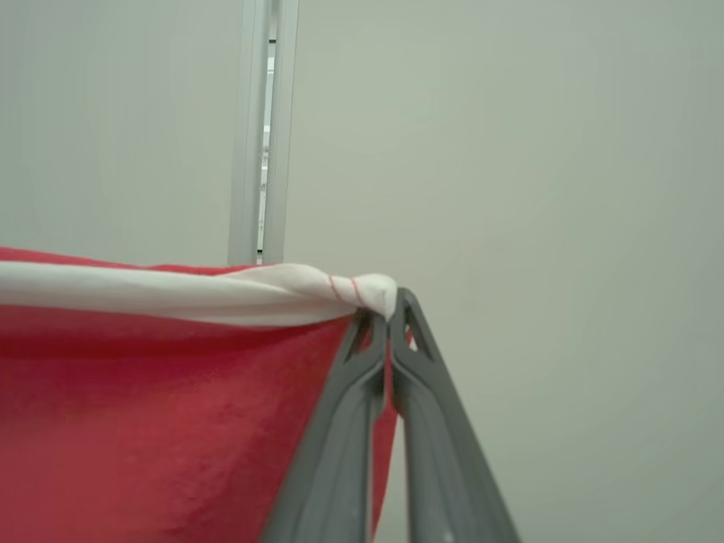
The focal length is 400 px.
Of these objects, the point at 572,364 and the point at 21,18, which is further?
the point at 21,18

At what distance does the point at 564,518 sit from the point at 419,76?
0.65 m

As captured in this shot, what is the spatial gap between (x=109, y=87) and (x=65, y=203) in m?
0.19

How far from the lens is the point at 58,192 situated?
24.21 inches

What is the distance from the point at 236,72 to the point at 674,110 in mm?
625

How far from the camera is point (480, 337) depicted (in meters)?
0.55

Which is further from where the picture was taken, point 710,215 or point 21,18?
point 21,18

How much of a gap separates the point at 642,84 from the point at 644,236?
21.4 cm

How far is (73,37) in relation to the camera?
611 mm

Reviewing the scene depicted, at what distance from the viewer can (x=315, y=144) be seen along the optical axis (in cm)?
57.8

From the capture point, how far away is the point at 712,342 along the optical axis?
1.668 ft

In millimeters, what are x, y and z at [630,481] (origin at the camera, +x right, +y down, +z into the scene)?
(362, 283, 516)

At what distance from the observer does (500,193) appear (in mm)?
547

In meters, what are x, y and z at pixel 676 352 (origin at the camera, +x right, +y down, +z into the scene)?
(0.423, 0.109, 0.514)

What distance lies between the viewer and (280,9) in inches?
23.11

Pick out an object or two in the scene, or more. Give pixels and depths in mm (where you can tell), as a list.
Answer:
- strip (247,117): 588 mm
- garment (60,424)

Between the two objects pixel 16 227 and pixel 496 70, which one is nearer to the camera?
pixel 496 70

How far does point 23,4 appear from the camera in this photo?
616 millimetres
